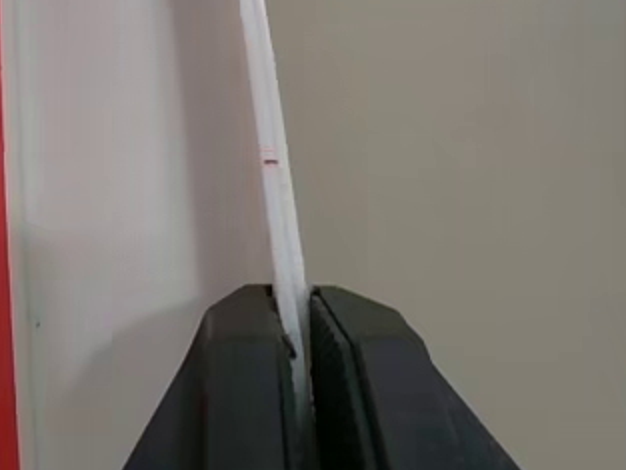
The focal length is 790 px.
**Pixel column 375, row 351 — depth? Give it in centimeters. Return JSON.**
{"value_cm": 7.6}

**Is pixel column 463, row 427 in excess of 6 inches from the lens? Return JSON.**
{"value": false}

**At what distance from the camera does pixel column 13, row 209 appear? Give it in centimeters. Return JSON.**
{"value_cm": 11.9}

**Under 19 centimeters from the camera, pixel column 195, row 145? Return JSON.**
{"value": true}

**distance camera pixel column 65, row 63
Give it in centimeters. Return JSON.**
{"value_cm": 12.8}

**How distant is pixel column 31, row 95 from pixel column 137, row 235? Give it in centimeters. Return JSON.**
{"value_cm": 3.1}

